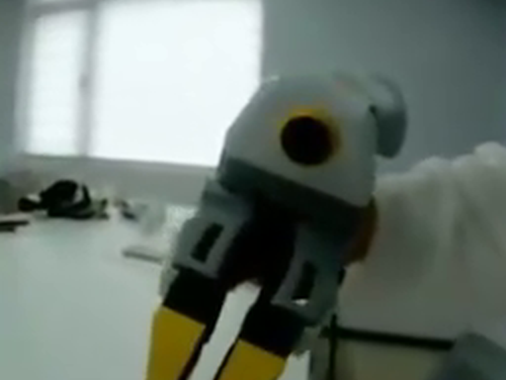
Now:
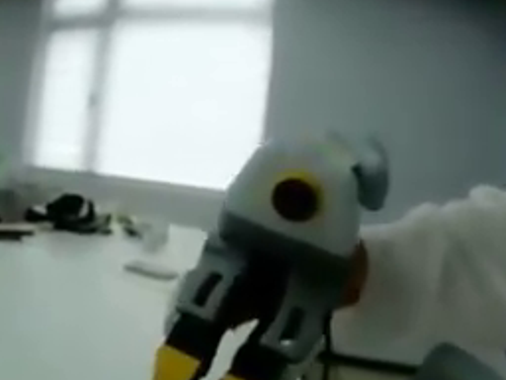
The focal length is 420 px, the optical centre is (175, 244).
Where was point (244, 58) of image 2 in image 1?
[234, 31]
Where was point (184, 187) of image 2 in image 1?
[181, 165]
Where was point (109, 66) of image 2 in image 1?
[99, 47]
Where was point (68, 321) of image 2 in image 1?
[65, 313]
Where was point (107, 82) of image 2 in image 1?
[97, 64]
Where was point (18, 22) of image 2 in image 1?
[4, 10]
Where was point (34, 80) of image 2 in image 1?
[23, 67]
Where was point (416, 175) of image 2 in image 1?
[416, 143]
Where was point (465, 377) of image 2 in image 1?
[490, 369]
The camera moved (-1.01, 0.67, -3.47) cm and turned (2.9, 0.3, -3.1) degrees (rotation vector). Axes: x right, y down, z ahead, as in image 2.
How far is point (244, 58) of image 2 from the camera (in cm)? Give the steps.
Match in image 1: (234, 31)
Lens distortion: too large to triangulate
Depth: about 231.9 cm
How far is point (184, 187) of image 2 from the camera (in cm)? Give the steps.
Match in image 1: (181, 165)
Lens distortion: small
Without the rotation = (181, 165) rotated by (-2.9, -0.3, 3.1) degrees = (182, 187)
Shift in x = 182 - 184 = -2 px, too small to triangulate
Depth: about 255.0 cm
